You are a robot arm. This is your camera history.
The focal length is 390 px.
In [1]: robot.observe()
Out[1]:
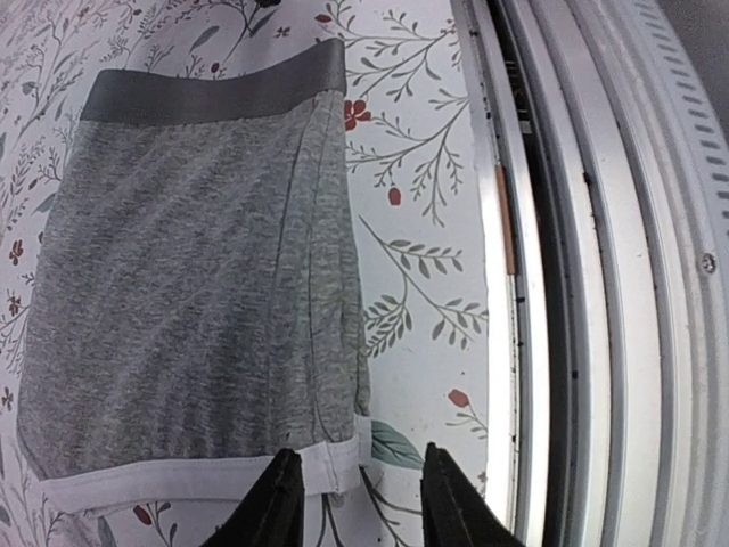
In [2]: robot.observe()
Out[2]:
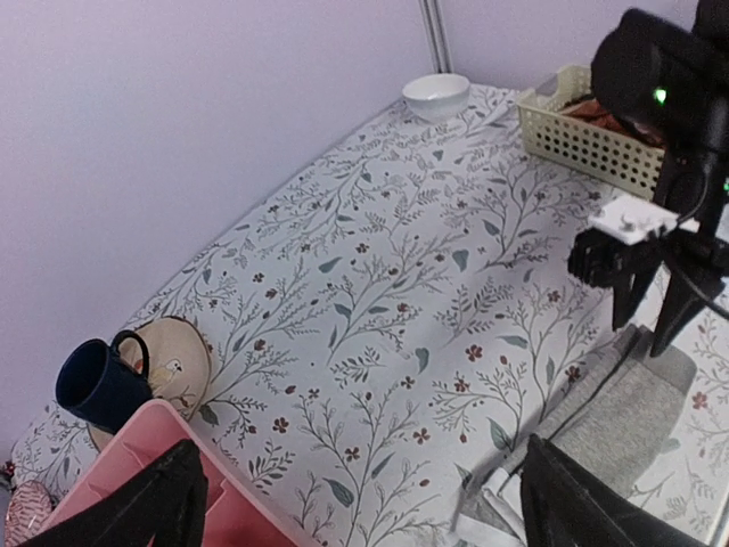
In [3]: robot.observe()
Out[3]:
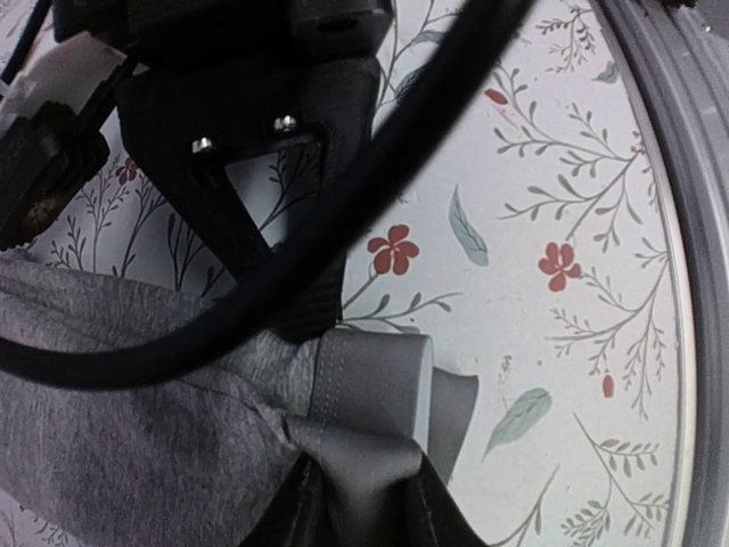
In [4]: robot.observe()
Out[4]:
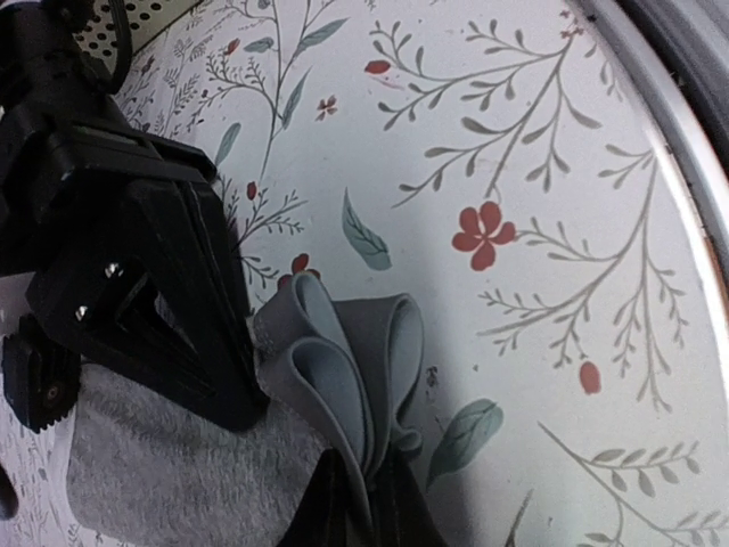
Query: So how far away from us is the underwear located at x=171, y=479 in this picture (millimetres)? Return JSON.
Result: {"value_mm": 133}
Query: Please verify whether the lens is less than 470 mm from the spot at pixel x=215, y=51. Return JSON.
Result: {"value": true}
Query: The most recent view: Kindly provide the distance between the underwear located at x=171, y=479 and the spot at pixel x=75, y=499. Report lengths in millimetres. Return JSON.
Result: {"value_mm": 86}
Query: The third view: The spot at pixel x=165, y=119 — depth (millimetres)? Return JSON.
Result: {"value_mm": 80}
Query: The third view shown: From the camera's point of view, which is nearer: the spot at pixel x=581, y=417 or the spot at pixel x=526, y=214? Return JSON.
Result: {"value": "spot at pixel x=581, y=417"}
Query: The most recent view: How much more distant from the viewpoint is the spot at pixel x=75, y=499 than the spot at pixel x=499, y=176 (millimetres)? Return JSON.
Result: {"value_mm": 39}
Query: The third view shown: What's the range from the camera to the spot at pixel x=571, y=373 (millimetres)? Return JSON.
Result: {"value_mm": 121}
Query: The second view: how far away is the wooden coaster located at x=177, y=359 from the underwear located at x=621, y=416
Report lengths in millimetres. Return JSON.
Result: {"value_mm": 465}
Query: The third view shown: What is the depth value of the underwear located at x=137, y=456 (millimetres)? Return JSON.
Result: {"value_mm": 97}
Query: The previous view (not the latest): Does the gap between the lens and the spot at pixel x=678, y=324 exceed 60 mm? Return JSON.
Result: {"value": true}
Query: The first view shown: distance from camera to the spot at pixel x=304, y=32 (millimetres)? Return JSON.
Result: {"value_mm": 197}
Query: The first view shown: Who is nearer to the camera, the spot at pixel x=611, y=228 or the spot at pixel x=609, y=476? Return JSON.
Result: {"value": "spot at pixel x=609, y=476"}
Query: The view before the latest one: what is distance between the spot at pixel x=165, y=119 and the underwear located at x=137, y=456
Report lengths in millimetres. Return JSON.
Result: {"value_mm": 98}
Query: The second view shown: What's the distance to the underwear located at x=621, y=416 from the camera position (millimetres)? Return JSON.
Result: {"value_mm": 244}
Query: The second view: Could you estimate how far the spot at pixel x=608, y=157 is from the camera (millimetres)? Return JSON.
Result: {"value_mm": 417}
